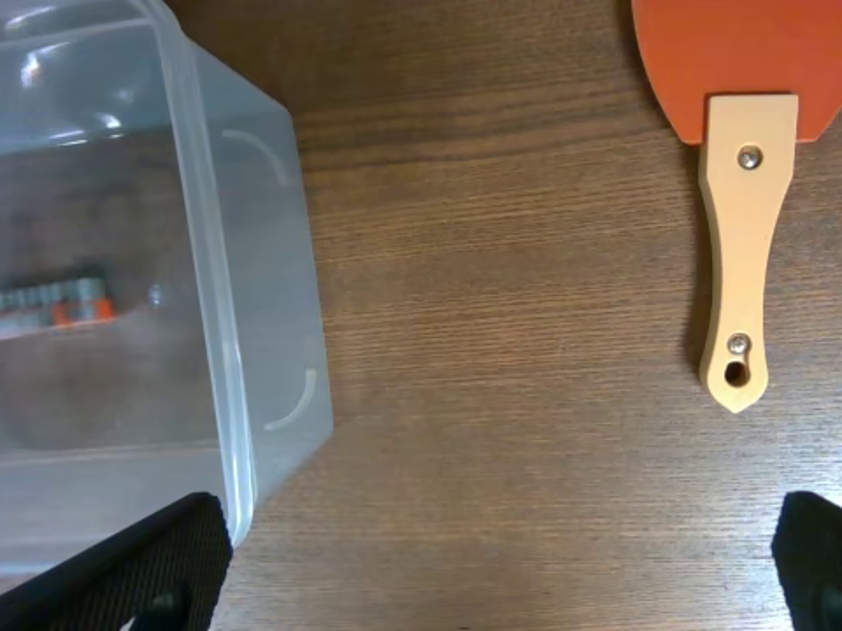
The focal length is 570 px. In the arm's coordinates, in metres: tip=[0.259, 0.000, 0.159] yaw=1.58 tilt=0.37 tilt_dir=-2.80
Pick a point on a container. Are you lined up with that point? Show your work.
Container: pixel (121, 177)
Going straight down, the gripper lands at: (541, 360)
Gap right in the image ≈ -0.213 m
Gap up in the image ≈ 0.087 m
Image right, in the arm's axes = (cos(yaw), sin(yaw)) = (cos(1.58), sin(1.58)) = (-0.009, 1.000)
Image up, in the arm's axes = (-sin(yaw), cos(yaw)) = (-1.000, -0.009)
Move = gap right × image right + gap up × image up = -0.213 × (-0.009, 1.000) + 0.087 × (-1.000, -0.009) = (-0.085, -0.214) m
Goal = tip + move = (0.259, 0.000) + (-0.085, -0.214) = (0.174, -0.214) m
Length of the move = √((-0.085)² + (-0.214)²) = 0.230 m
Lined up (within 0.02 m)? 0.230 ≥ 0.02, so no
